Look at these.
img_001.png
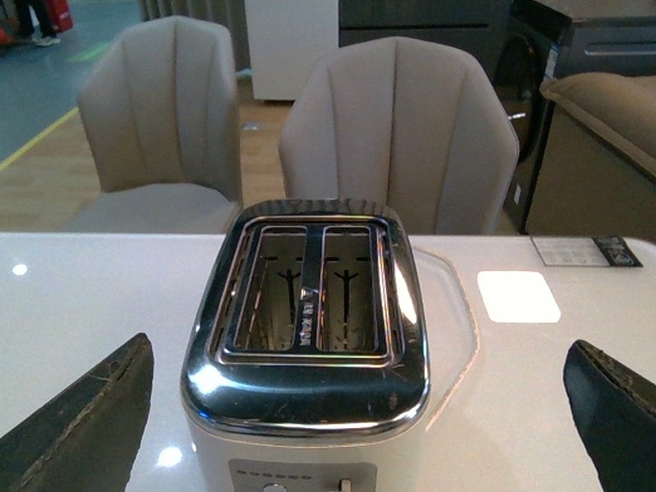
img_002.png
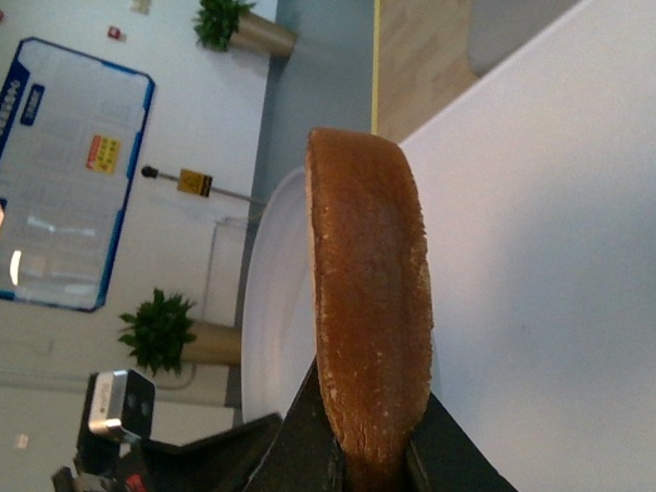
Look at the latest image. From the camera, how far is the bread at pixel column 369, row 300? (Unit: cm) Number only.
7.6
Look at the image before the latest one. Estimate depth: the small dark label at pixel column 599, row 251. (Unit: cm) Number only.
73.0
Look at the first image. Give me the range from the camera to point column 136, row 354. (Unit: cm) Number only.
9.1
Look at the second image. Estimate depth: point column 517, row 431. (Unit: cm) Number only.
51.0
